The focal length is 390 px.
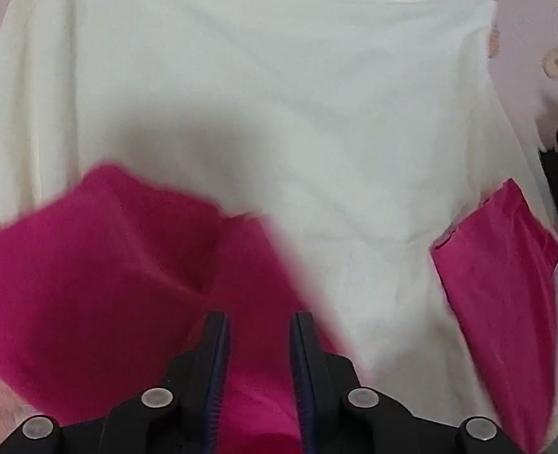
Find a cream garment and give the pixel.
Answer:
(250, 51)

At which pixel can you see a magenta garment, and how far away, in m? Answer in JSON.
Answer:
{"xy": [84, 282], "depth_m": 0.152}

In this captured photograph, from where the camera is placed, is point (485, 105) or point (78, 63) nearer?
point (78, 63)

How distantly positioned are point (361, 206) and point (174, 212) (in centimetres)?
12.4

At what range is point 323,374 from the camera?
0.087 meters

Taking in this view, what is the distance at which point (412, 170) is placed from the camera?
0.292 meters

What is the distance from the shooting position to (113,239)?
0.160 meters

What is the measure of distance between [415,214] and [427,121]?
100 mm

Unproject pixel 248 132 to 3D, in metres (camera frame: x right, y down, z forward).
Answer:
(-0.017, -0.055, 0.225)

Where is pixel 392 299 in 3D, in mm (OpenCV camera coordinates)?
(72, 46, 240)

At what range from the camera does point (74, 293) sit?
0.148 metres

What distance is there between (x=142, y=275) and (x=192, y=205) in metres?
0.045

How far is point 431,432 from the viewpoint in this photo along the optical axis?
0.071m

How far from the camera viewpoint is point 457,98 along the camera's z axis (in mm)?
364

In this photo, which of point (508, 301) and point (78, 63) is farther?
point (508, 301)

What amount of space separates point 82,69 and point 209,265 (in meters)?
0.127

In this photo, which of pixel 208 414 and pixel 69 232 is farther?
pixel 69 232

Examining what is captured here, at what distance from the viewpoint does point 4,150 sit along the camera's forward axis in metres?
0.155

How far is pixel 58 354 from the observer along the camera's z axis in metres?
0.137
